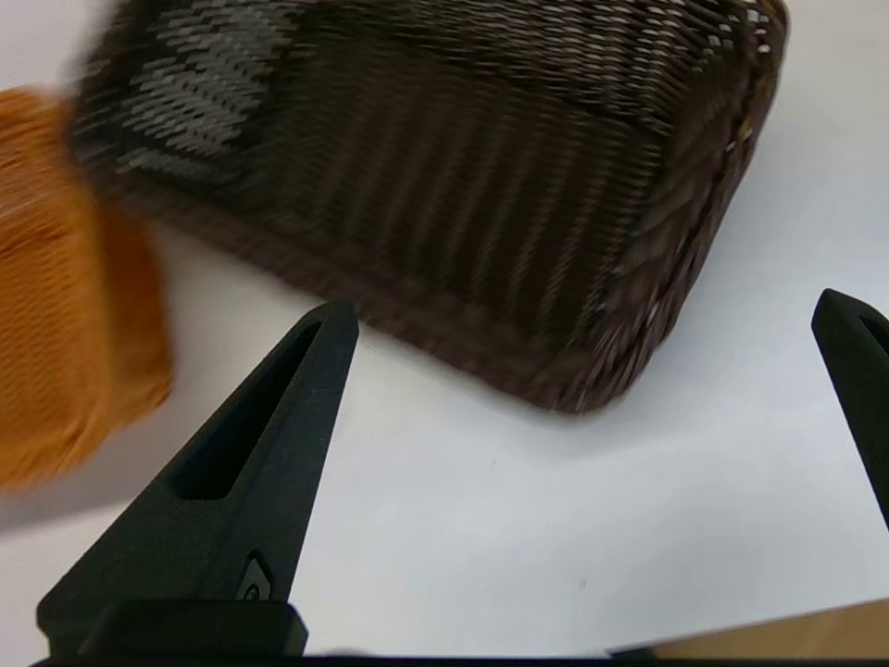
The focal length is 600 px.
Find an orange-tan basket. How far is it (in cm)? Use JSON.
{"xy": [19, 296], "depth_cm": 39.3}
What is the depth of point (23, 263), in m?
0.396
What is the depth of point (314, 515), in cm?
34.8
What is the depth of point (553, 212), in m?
0.342
